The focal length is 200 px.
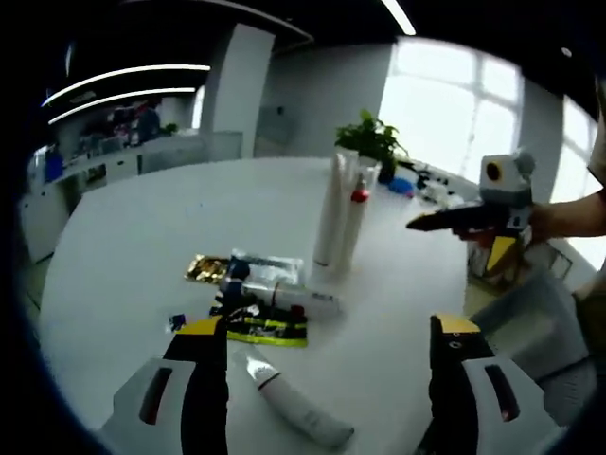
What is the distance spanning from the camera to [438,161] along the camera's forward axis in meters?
1.951

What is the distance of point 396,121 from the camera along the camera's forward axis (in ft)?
6.743

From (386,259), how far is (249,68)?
9.438 ft

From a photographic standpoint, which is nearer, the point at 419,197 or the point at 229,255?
the point at 229,255

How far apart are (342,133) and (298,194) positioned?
588mm

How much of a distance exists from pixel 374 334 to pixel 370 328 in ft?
0.033

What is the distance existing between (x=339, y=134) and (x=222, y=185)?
70.1 cm

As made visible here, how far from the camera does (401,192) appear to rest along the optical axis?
0.908 metres

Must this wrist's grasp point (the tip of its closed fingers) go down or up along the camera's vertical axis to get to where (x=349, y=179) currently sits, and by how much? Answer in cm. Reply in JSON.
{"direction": "up", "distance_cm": 11.8}

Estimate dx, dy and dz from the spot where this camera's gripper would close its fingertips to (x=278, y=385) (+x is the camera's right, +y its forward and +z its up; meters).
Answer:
(-0.034, 0.004, -0.075)

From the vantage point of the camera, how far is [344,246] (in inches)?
12.26

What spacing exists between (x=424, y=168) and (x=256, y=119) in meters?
2.287

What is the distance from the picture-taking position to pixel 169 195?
46.9 centimetres

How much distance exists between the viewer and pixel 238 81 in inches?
73.36

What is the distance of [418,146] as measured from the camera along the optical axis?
202.4 cm

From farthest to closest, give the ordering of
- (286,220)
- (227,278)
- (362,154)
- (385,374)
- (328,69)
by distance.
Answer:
(328,69)
(362,154)
(286,220)
(227,278)
(385,374)

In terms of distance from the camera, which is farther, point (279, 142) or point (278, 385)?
point (279, 142)

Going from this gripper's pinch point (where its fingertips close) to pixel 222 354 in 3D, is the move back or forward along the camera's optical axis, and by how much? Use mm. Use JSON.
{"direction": "back", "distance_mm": 45}

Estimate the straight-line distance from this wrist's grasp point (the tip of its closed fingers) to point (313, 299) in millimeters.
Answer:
101

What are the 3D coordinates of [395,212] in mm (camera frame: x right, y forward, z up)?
(248, 657, 70)

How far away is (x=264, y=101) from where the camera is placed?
290.9 cm

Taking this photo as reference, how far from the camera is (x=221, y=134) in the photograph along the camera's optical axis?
5.047 feet

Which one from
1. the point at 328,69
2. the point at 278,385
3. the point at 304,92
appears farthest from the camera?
the point at 304,92

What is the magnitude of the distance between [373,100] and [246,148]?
186.3cm

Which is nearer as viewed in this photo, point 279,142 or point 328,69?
point 328,69

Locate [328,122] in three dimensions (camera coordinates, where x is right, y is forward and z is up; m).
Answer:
(0.072, 2.504, 1.538)

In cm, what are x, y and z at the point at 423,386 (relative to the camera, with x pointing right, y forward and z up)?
(11.4, 15.6, -17.2)
